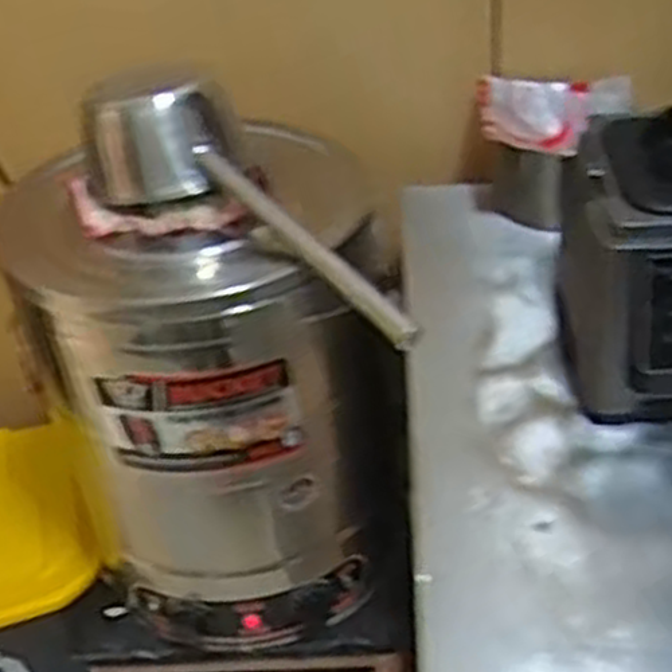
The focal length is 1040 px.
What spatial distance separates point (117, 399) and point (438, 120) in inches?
21.43

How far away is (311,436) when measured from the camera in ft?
3.86

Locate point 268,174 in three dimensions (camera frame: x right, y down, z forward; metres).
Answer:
(-0.065, -0.162, 1.093)

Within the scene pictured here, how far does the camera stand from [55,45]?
1.28 meters

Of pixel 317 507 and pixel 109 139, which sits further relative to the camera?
pixel 317 507

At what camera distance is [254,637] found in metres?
1.18

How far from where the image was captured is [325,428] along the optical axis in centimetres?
117.0

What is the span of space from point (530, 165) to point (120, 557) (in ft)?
2.10

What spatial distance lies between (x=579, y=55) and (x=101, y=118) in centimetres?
54.9

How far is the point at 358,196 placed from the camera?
3.576ft

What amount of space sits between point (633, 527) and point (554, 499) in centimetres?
8.5

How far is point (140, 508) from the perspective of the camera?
116.2cm

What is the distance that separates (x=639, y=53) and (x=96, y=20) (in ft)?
2.04

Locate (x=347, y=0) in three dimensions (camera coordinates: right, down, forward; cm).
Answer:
(1.8, -38.8, 126.0)

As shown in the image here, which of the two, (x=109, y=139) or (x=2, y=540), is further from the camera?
(x=2, y=540)

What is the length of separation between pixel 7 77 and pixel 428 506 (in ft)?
2.52

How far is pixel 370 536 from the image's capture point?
119.8 cm

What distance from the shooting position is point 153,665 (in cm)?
120.9

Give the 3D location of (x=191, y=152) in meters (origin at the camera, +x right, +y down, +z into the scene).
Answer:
(-0.137, -0.176, 1.062)

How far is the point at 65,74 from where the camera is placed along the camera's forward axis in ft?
4.27
